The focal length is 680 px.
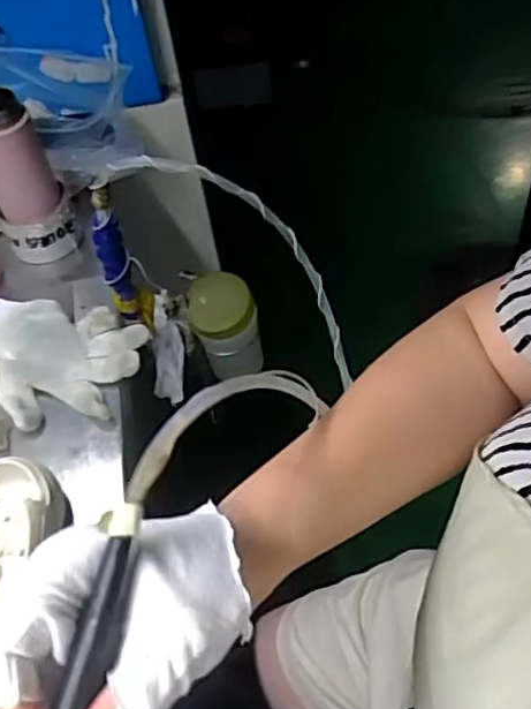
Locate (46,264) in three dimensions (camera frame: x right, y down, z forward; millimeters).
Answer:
(-249, -104, 794)

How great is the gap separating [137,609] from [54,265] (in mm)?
621

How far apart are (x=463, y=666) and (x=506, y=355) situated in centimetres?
15.0

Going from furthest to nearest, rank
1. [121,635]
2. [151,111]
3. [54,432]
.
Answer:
[151,111], [54,432], [121,635]

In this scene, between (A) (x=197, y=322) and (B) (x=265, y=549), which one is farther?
(A) (x=197, y=322)

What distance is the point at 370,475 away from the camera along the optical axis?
32.1 cm

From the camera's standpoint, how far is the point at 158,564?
25.1cm

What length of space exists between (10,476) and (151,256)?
0.645 m

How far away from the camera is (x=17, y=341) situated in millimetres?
698

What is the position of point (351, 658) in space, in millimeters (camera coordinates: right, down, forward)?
(78, 270, 613)

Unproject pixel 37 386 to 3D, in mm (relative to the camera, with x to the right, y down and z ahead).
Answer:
(-217, 30, 668)

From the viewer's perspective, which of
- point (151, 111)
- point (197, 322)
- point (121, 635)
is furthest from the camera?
point (151, 111)

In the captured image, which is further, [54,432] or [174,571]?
[54,432]

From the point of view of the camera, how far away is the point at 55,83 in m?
0.809

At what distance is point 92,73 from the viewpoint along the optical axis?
31.19 inches

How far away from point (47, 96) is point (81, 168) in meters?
0.120

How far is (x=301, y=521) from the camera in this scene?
0.967 ft

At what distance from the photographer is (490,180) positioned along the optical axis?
232.4cm

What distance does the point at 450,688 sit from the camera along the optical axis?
28.6 cm

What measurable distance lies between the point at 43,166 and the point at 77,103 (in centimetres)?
16.8

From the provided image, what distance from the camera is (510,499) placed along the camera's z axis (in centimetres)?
25.8

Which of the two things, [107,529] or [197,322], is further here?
[197,322]
